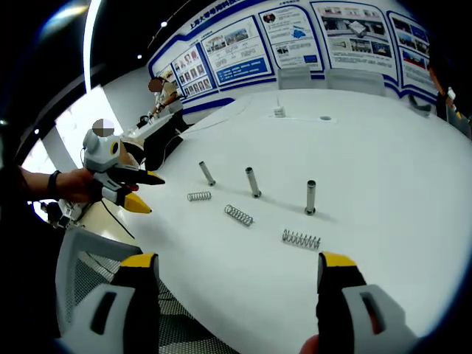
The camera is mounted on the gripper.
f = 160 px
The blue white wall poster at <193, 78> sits 268.3 centimeters from the camera.
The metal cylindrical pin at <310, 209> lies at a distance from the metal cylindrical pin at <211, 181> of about 21.0 centimeters.
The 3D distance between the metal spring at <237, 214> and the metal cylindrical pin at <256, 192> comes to 5.0 centimeters.
